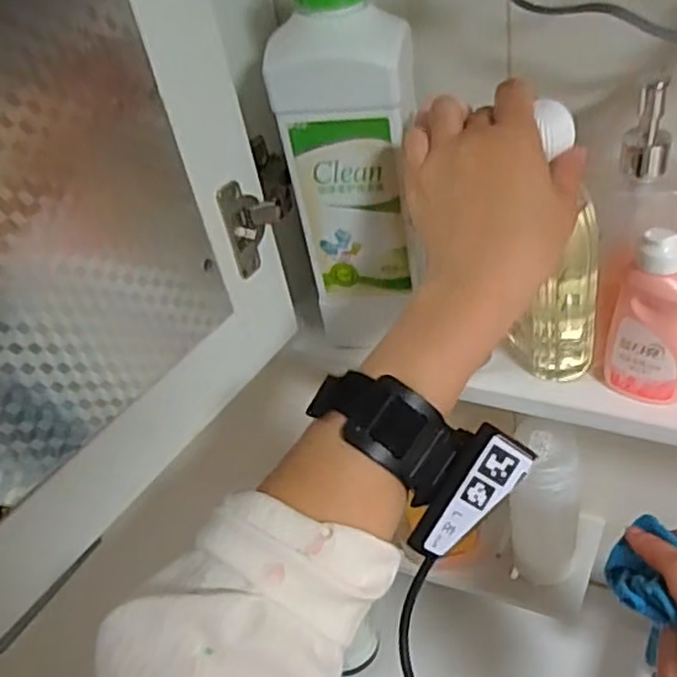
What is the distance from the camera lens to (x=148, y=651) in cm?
27.0

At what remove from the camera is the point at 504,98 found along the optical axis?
37.5cm

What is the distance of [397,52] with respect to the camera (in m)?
0.406

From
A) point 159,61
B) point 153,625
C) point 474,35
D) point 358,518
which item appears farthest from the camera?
point 474,35

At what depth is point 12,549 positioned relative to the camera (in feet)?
1.225

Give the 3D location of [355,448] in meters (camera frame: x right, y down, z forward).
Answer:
(0.008, 0.049, 0.315)

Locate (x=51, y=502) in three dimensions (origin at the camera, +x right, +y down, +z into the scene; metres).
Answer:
(-0.147, 0.087, 0.387)

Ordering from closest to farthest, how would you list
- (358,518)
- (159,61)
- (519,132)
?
1. (358,518)
2. (519,132)
3. (159,61)

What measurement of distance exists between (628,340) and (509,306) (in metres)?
0.125

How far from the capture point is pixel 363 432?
31.4 centimetres

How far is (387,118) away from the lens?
41.5 centimetres

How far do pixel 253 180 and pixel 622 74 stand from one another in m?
0.236

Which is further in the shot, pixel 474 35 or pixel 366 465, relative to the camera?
pixel 474 35

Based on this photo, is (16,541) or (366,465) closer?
(366,465)

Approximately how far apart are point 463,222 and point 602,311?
0.139 meters

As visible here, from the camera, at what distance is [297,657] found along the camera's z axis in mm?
287

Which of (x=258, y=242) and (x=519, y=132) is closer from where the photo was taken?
(x=519, y=132)

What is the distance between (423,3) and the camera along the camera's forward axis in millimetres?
462

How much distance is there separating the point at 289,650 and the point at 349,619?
3.0cm

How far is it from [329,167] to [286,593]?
0.845ft

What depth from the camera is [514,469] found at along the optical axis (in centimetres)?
31.9

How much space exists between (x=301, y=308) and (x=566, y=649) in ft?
1.548

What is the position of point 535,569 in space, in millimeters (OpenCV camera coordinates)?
(177, 208, 603)
